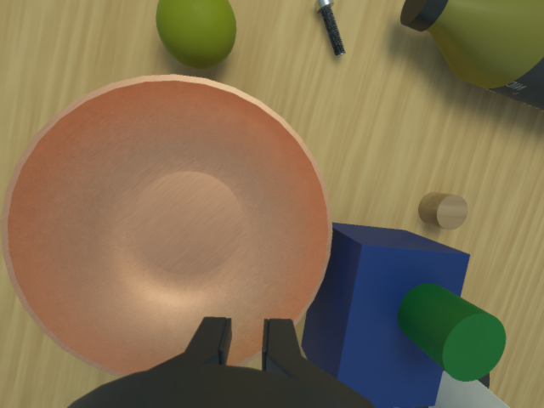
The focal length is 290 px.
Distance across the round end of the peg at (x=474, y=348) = 1.5 inches
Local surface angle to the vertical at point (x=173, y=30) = 47 deg
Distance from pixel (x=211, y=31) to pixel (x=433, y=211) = 8.0 inches
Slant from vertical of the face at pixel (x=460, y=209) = 90 deg
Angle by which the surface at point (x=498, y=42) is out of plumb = 43 deg
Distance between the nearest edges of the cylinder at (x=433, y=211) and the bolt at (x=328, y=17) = 5.2 inches
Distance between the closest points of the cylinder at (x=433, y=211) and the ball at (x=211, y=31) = 7.5 inches
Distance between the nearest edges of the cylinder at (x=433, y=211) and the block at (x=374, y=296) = 0.7 inches
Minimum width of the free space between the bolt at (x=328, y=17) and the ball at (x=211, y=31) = 2.5 inches
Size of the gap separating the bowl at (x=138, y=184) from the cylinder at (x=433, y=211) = 4.0 inches
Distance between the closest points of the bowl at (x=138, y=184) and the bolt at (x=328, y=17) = 3.1 inches
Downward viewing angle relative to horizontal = 76 deg
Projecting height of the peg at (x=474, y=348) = 1.5 inches
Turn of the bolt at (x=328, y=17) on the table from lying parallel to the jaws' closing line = 66 deg
